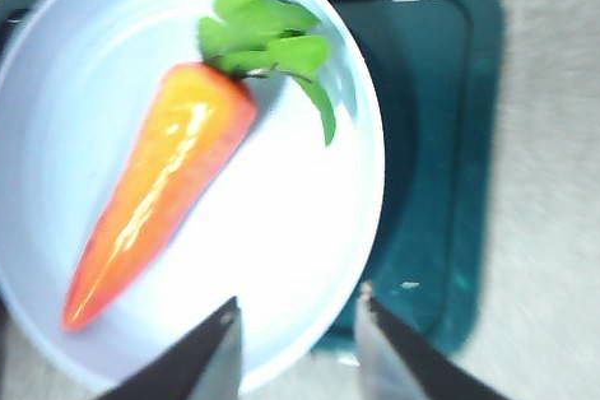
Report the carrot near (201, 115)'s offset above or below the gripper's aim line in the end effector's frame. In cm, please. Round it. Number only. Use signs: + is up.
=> 2
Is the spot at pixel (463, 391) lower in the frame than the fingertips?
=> yes
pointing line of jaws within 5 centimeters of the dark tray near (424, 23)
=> no
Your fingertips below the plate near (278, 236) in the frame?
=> yes
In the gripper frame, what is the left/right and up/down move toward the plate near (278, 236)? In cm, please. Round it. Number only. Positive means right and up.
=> -1, -3
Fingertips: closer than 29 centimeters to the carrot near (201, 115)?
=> yes
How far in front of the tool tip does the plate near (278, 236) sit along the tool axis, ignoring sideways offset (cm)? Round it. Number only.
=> 12
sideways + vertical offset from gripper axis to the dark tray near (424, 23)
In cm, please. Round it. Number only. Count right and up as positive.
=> 5, 5
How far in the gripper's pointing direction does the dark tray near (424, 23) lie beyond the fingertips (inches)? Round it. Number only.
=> 5
